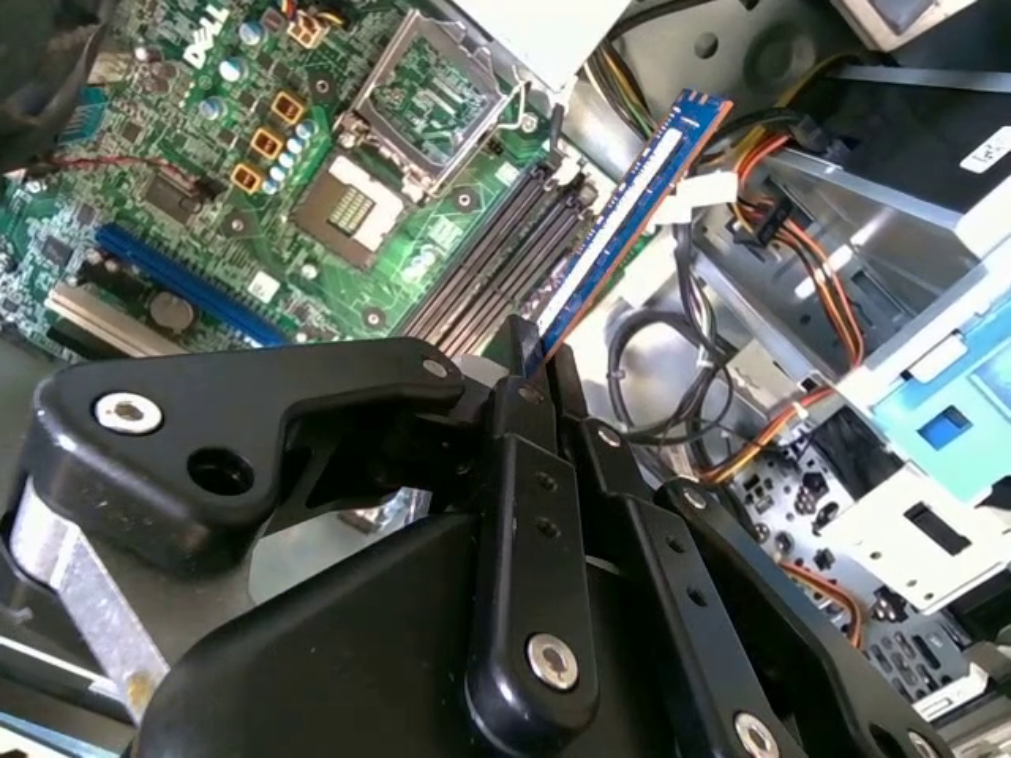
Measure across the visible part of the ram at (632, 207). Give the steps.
Actual size ~ 6.6 cm
Edge pixels: (542, 342), (708, 96)
Apparent size = sqrt((708 - 542)**2 + (342 - 96)**2) = 297 px
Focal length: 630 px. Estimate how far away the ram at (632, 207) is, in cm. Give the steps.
Depth = focal length * actual size / apparent size = 630 * 6.6 / 297 = 14.0 cm
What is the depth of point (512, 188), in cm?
28.0
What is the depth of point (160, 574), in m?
0.065
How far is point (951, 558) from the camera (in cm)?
19.9
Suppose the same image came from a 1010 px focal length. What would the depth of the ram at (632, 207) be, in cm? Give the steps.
Depth = focal length * actual size / apparent size = 1010 * 6.6 / 297 = 22.4 cm
